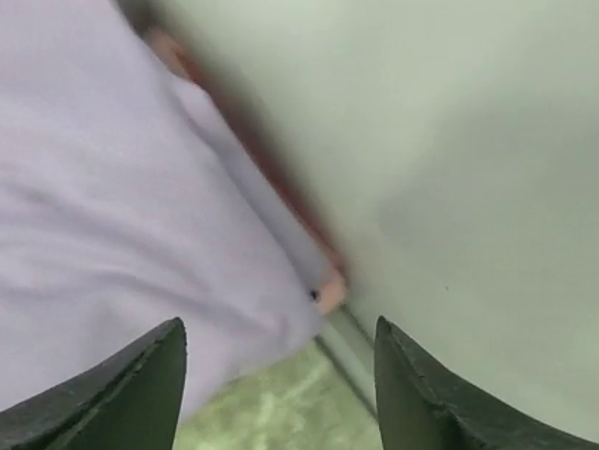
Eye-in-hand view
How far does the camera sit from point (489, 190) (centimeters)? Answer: 16.4 cm
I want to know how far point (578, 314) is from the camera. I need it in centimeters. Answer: 16.2 cm
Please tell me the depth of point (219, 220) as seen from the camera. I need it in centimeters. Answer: 27.4 cm
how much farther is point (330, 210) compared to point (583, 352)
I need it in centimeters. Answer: 10.7 cm
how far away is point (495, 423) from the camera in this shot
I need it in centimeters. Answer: 8.1 cm
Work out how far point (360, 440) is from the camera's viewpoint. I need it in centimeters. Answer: 29.6 cm
